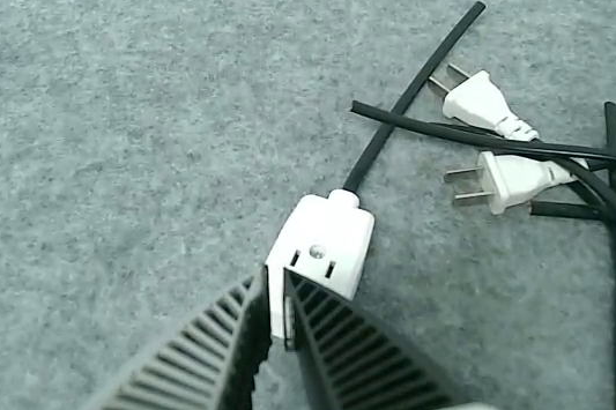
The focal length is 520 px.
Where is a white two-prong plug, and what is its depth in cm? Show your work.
Location: (511, 179)
Opposite edges: (499, 156), (520, 204)
Span in pixels = sqrt((520 - 499)**2 + (204 - 156)**2) = 52 px
Physical span ~ 2.0 cm
Depth = focal length * physical span / span in pixels = 520 * 2.0 / 52 = 20.0 cm
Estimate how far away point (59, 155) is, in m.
0.217
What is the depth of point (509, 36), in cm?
25.6
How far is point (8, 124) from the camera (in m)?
0.226
